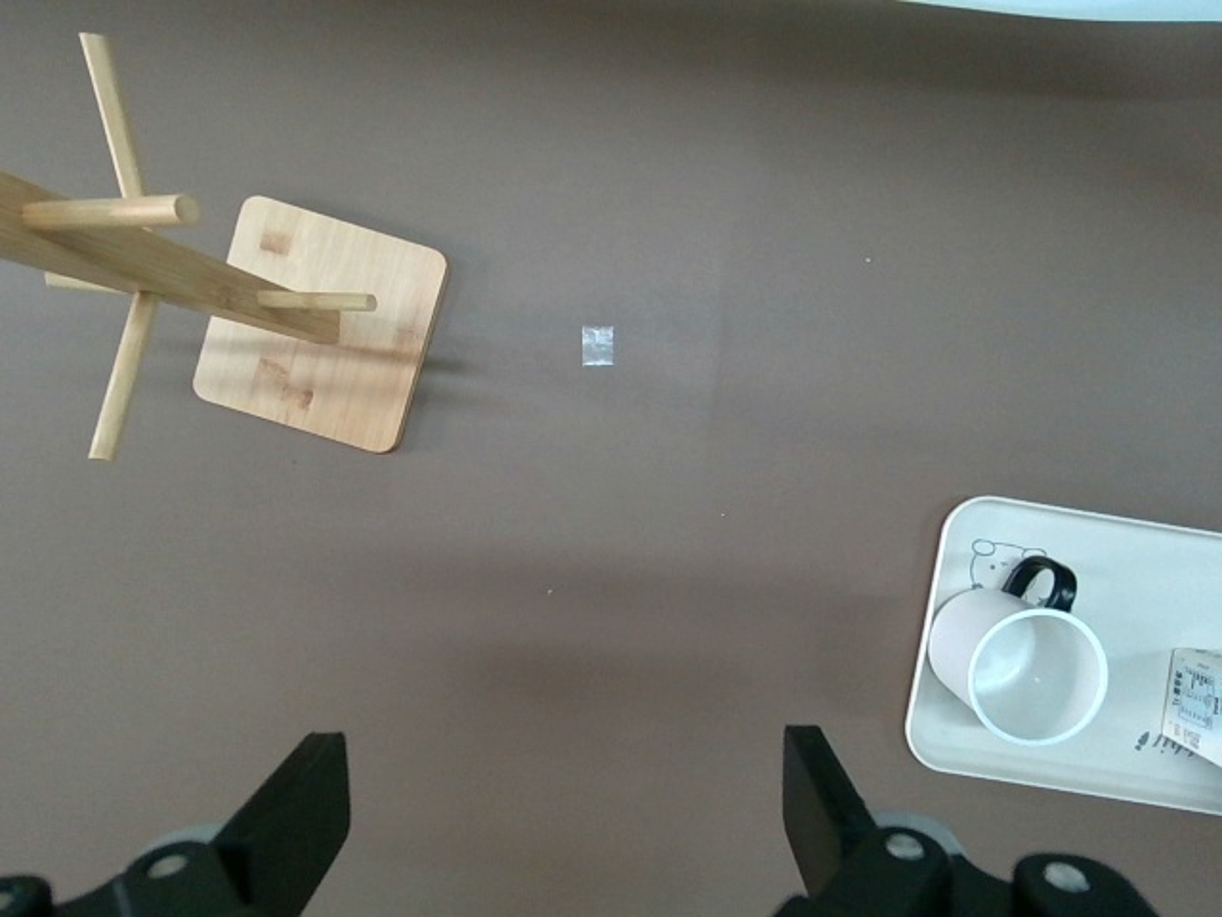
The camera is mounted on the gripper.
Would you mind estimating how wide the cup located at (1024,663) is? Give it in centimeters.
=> around 9.7cm
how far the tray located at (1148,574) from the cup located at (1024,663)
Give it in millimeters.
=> around 119mm
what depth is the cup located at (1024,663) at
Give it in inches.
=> around 22.9in
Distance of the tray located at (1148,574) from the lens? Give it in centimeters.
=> around 57.5cm
